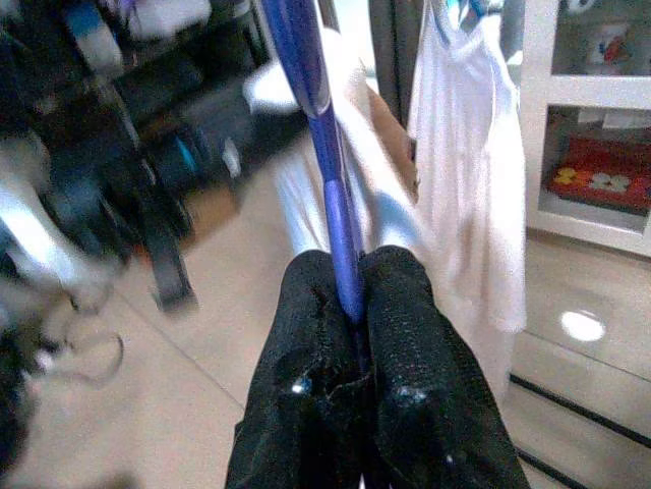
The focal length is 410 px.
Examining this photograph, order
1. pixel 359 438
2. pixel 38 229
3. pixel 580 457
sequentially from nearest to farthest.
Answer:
pixel 359 438 < pixel 38 229 < pixel 580 457

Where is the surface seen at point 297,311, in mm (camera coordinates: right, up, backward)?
(-5, -12, -70)

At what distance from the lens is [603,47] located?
33.86 inches

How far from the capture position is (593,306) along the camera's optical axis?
3.147 feet

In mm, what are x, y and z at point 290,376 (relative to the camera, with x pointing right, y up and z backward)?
(-5, -19, -59)

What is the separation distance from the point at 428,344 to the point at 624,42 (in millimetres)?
1075

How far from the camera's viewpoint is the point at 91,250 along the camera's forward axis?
0.164m

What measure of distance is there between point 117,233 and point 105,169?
26 millimetres

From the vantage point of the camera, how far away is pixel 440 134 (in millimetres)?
540

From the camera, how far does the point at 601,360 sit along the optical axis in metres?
0.885

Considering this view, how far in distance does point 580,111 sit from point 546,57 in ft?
0.480

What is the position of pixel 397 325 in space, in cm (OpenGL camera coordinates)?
(1.1, -1.4, -6.6)

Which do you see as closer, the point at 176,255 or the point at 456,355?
the point at 456,355

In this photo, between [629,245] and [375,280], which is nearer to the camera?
[375,280]

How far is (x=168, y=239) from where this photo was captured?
171 mm

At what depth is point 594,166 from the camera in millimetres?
1109

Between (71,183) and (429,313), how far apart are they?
146 mm

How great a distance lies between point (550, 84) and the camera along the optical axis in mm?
889

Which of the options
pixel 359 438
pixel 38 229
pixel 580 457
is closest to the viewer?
pixel 359 438

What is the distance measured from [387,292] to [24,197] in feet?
0.472

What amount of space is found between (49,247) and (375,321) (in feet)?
0.466

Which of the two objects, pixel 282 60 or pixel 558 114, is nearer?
pixel 282 60

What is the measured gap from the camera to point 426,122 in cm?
55.8
